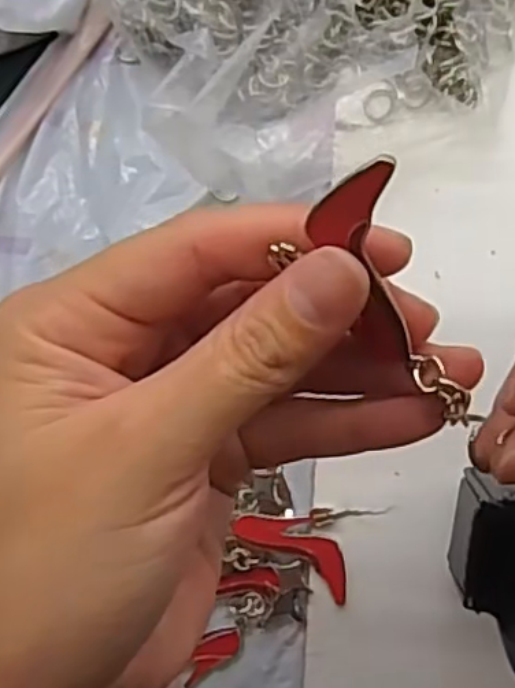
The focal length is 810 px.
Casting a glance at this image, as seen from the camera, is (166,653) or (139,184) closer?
(166,653)

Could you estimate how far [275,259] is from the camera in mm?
167

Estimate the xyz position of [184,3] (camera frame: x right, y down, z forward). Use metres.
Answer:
(-0.026, -0.126, 0.312)

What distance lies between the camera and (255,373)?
16.0 centimetres

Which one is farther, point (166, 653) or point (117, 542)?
point (166, 653)

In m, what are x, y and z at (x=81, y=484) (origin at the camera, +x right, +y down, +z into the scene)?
(-0.032, 0.026, 0.154)

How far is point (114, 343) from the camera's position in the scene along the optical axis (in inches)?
6.83

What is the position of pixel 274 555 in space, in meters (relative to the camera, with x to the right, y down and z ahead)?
(0.006, 0.076, 0.290)

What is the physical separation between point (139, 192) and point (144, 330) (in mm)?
155

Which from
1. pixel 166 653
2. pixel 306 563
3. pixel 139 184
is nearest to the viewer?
pixel 166 653

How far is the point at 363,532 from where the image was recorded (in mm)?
284

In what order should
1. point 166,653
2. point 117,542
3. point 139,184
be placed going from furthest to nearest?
1. point 139,184
2. point 166,653
3. point 117,542

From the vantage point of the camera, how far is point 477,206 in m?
0.292

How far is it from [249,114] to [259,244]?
0.158m

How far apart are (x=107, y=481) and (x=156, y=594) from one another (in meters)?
0.025

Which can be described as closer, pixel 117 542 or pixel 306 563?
pixel 117 542

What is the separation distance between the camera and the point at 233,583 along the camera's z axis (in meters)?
0.290

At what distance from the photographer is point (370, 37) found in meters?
0.300

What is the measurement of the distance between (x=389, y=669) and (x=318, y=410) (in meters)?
0.131

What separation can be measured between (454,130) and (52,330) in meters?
0.185

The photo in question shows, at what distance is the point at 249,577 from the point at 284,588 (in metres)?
0.013

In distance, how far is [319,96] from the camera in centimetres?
30.7

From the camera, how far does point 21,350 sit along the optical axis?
0.169 metres
